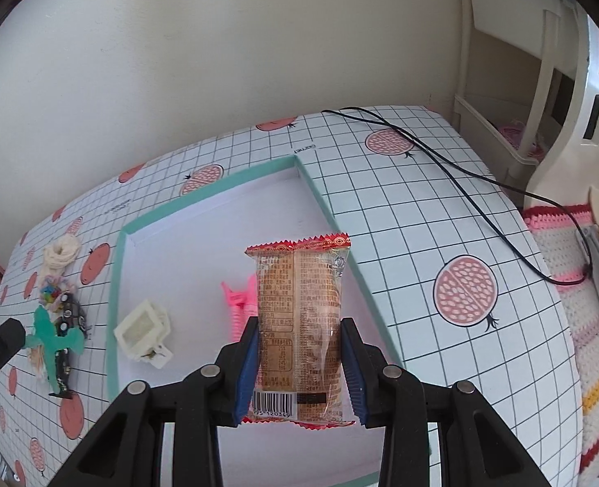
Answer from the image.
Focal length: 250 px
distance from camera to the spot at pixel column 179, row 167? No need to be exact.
Around 14 inches.
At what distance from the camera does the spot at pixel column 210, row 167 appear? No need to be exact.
Around 13 inches.
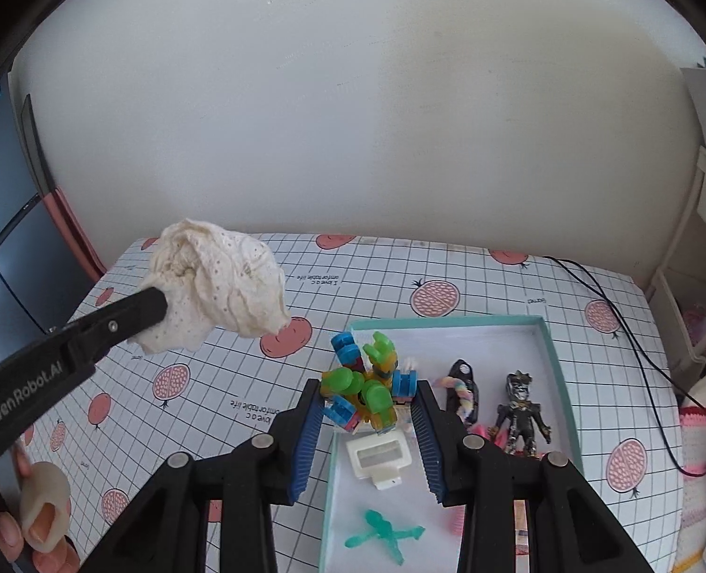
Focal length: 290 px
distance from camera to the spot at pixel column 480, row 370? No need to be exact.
Around 11 inches.
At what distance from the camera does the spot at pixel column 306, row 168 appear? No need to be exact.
Around 19 inches.
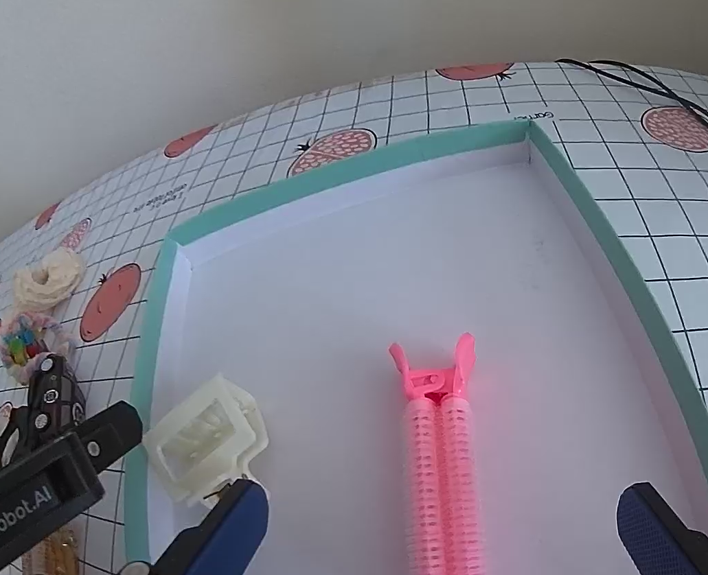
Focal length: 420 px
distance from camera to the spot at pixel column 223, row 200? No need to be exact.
Around 12 inches.
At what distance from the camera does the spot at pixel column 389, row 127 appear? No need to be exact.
Around 12 inches.
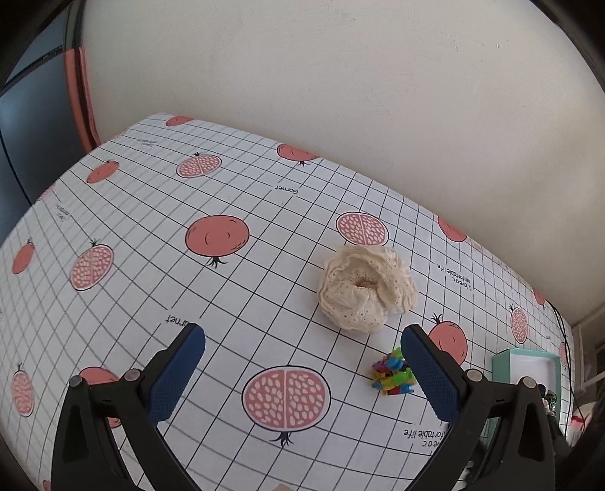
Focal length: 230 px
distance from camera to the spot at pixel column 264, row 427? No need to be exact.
Around 6 inches.
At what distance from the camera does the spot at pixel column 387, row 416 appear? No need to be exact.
Around 6 inches.
